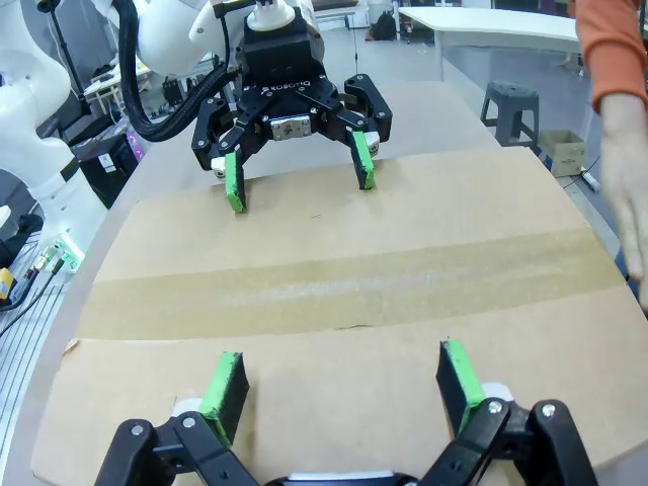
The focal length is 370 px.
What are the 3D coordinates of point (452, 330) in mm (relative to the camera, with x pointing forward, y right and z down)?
(154, 56, 35)

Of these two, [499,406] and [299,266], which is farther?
[299,266]

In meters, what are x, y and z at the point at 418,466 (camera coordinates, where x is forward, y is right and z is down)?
(0.115, 0.034, 0.078)

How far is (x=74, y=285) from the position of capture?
394 mm

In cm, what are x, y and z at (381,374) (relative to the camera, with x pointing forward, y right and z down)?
(14.5, 2.3, 5.1)

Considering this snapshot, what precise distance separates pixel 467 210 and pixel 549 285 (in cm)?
8.3

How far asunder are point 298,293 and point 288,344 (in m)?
0.04

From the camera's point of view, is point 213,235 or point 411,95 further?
point 411,95

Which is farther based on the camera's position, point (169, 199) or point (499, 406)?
point (169, 199)

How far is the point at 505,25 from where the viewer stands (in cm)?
110.4

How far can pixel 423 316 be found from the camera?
0.17m

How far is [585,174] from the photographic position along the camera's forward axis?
1.63 meters

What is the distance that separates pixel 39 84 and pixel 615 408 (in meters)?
0.79

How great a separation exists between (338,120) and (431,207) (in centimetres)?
9.6

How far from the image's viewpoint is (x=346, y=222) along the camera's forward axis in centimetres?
23.6

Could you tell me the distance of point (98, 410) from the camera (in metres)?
0.15

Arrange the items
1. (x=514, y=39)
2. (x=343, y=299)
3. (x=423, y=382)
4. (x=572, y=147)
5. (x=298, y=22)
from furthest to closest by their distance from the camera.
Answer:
1. (x=572, y=147)
2. (x=514, y=39)
3. (x=298, y=22)
4. (x=343, y=299)
5. (x=423, y=382)

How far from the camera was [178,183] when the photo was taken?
0.52 metres

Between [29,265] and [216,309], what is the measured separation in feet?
2.62

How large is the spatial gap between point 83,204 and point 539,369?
2.352 feet

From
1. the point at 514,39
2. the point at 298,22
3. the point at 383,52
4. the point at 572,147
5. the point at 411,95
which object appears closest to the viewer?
the point at 298,22

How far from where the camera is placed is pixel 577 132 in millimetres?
1669

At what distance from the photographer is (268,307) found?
0.20 meters
